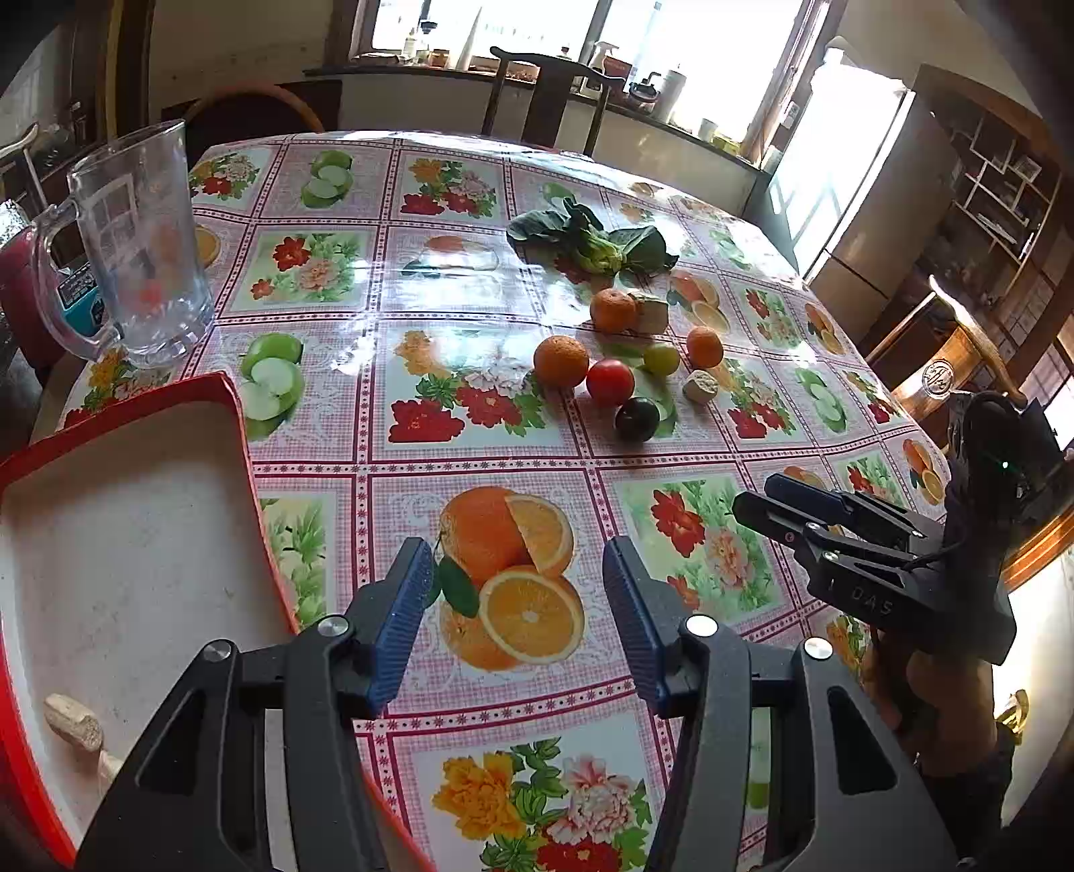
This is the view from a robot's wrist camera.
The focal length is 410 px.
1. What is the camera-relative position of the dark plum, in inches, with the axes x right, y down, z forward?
(2.8, -0.5, 9.4)
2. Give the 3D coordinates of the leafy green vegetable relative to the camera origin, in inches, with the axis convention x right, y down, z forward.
(2.8, -7.1, 13.4)
